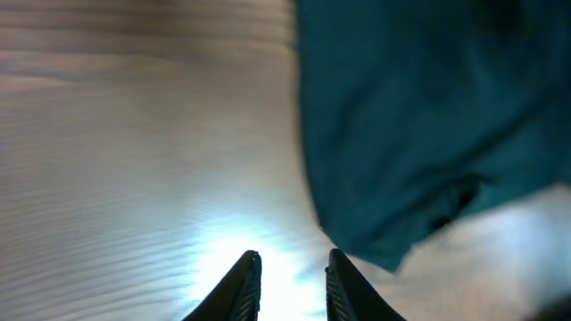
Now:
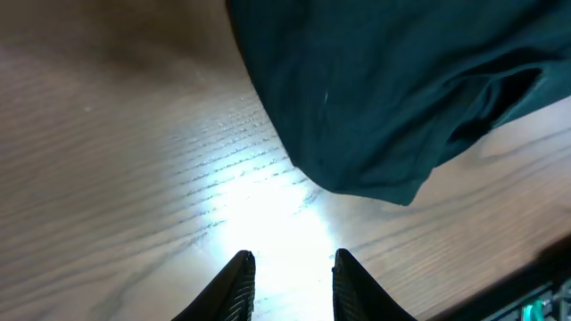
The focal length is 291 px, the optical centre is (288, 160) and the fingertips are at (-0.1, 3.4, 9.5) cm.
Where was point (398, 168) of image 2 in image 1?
[390, 242]
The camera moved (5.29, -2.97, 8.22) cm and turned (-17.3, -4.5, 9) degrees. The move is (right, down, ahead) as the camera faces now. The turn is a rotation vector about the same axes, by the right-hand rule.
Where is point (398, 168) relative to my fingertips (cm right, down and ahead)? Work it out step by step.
In image 1: (390, 242)
Lens distortion: small
Without the rotation = (390, 242) rotated by (17.3, 4.5, -9) degrees = (418, 135)
Parallax in y = 135 − 168 = -33 px
Pixels from centre = 135 − 160 = -25 px
Depth = (focal length × move down − pixels from centre × move ahead) / parallax = (291 × (-2.97) − (-25) × 8.22) / (-33) = (-864.27 − (-205.5)) / (-33) = -658.77 / (-33) = 20.0 cm
Right of the camera = (x − centre x) × depth / focal length = (398 − 288) × 20.0 / 291 = 7.6 cm
Down from the camera = (y − centre y) × depth / focal length = (168 − 160) × 20.0 / 291 = 0.5 cm
Offset = (right, down, depth) − fingertips = (7.6, 0.5, 20.0) − (-0.1, 3.4, 9.5) = (7.7, -2.9, 10.5) cm
Between the fingers? no
